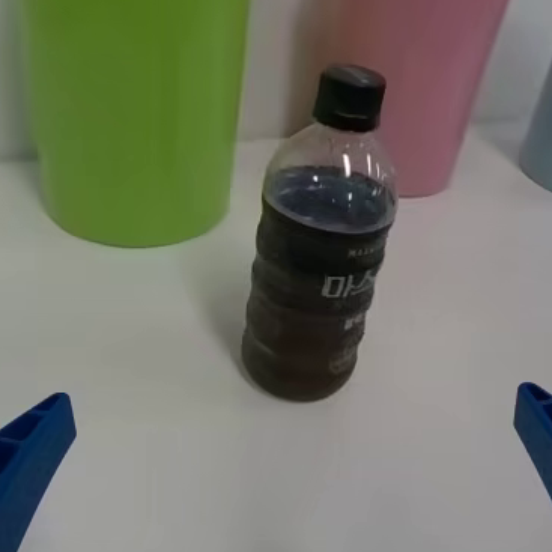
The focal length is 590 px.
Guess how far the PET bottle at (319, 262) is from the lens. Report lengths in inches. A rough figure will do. around 11 in
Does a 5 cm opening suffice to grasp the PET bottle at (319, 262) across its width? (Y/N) N
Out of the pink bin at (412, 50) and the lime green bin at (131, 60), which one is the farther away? the pink bin
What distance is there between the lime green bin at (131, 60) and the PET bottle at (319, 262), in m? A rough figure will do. around 0.19 m
